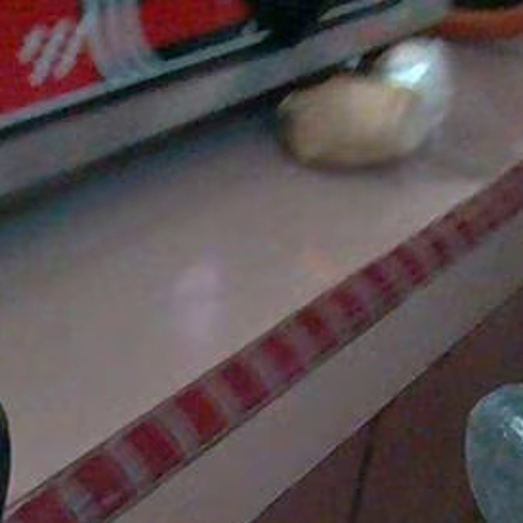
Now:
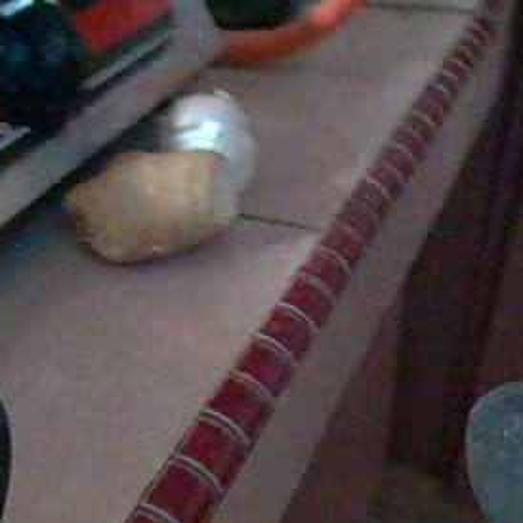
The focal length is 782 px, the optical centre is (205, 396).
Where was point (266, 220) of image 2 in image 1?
[441, 160]
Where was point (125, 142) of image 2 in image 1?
[341, 72]
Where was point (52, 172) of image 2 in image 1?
[279, 75]
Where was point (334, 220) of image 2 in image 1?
[500, 177]
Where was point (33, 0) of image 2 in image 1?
out of view
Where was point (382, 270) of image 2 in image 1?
out of view
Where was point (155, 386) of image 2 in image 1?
[313, 253]
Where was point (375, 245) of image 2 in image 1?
out of view
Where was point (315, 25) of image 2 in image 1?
out of view
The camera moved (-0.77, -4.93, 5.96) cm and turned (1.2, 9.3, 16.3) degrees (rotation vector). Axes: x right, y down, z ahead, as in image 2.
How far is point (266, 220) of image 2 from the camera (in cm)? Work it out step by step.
Match in image 1: (441, 160)
Lens distortion: small
Without the rotation = (441, 160) rotated by (-1.2, -9.3, -16.3) degrees = (239, 147)
Shift in y = 147 - 220 = -73 px
Pixels from centre = 147 - 396 = -249 px
Depth = (focal length * move down - pixels from centre * move ahead) / shift = (782 * (-4.93) - (-249) * 5.96) / (-73) = (-3855.26 - (-1484.04)) / (-73) = -2371.22 / (-73) = 32.5 cm
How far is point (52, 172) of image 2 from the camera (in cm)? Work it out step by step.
Match in image 1: (279, 75)
Lens distortion: small
Without the rotation = (279, 75) rotated by (-1.2, -9.3, -16.3) degrees = (63, 102)
Shift in y = 102 - 172 = -70 px
Pixels from centre = 102 - 396 = -294 px
Depth = (focal length * move down - pixels from centre * move ahead) / shift = (782 * (-4.93) - (-294) * 5.96) / (-70) = (-3855.26 - (-1752.24)) / (-70) = -2103.02 / (-70) = 30.0 cm
